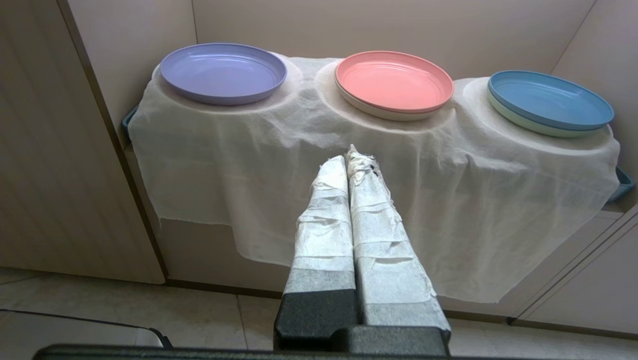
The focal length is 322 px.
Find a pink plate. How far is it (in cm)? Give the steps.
Location: (393, 80)
Edges: (336, 70), (452, 92)
Size in the image = √((452 − 336)² + (92 − 70)²) = 118 px
True size ≈ 19.6 cm
Distance = focal length × true size / size in the image = 322 × 19.6 / 118 = 53.5 cm
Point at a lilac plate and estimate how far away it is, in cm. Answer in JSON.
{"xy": [223, 73], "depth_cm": 54.5}
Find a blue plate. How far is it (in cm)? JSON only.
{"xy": [550, 99], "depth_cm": 58.4}
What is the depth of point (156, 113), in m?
0.454
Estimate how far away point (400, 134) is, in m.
0.472
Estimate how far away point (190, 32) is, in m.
0.672
